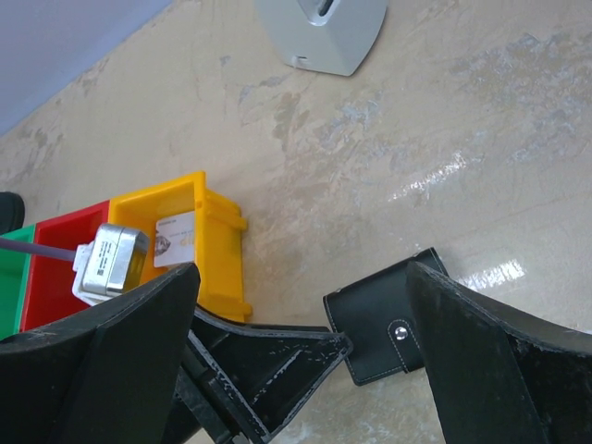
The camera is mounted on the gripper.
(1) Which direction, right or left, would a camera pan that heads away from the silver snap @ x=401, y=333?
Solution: left
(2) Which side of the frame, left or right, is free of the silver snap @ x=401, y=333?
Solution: left
